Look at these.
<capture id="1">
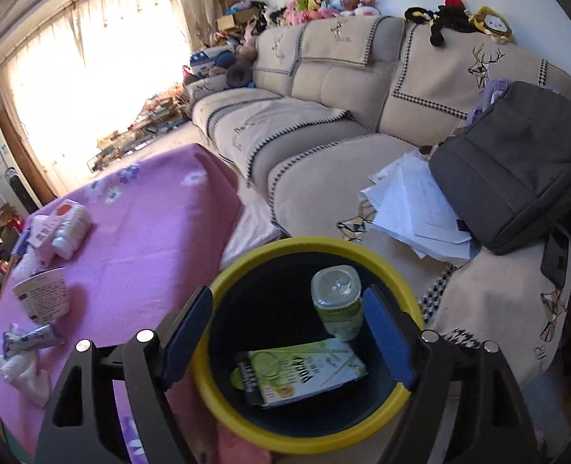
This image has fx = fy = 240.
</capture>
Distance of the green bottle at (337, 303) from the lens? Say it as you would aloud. Twenty-two centimetres.
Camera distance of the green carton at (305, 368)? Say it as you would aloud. Twenty-seven centimetres.
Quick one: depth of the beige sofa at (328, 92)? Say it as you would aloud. One hundred nine centimetres.
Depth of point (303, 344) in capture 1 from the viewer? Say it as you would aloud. Thirty centimetres.
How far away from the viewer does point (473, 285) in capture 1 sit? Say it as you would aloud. Twenty-eight centimetres.
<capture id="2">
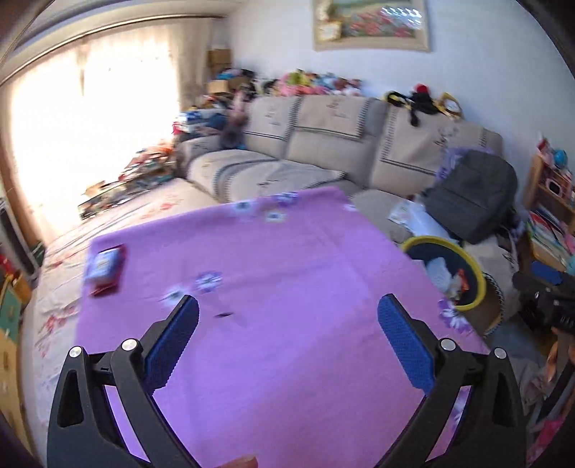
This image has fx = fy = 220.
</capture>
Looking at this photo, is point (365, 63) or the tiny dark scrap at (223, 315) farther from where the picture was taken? Point (365, 63).
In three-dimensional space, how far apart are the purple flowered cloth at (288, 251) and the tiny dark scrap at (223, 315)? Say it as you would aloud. Sixteen centimetres.
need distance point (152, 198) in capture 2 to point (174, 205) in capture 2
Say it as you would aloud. Forty-one centimetres.
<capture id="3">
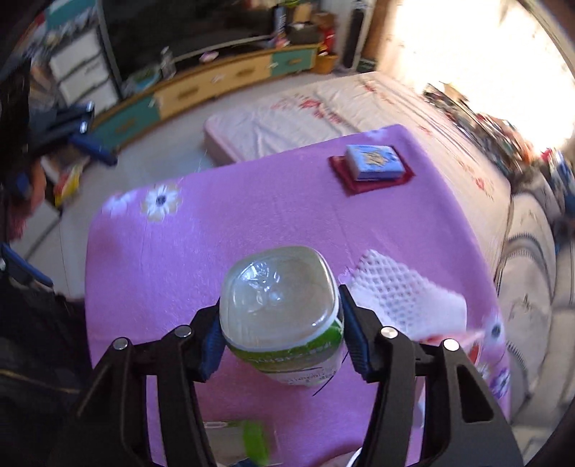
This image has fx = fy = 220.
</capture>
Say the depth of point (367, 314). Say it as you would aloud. Eight centimetres.
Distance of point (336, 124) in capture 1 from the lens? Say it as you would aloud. Ninety-five centimetres.
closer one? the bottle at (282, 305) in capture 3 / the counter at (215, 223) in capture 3 The bottle.
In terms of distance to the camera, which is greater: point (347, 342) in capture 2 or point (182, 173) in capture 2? Point (182, 173) in capture 2.
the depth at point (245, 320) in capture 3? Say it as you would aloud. Seven centimetres.
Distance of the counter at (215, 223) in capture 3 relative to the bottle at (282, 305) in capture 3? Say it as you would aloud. Twenty centimetres.
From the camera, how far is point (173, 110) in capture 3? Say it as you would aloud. One hundred twenty-seven centimetres.
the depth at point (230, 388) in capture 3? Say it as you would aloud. Eighteen centimetres.
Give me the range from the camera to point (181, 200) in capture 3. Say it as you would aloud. Twenty-six centimetres.
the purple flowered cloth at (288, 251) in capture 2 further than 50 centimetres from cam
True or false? False.
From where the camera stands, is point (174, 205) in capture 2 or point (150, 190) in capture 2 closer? Point (174, 205) in capture 2.
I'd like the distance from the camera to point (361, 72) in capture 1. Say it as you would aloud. Eighty-nine centimetres.
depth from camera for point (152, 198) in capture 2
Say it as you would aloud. One hundred eighty-nine centimetres.
